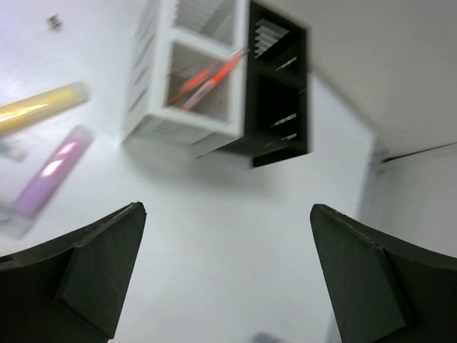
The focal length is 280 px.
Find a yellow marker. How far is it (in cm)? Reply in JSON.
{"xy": [38, 106], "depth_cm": 32.1}
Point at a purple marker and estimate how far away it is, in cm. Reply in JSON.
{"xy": [58, 167], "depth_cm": 32.1}
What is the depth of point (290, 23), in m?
0.387
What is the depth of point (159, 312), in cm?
36.3
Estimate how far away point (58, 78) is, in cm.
34.7
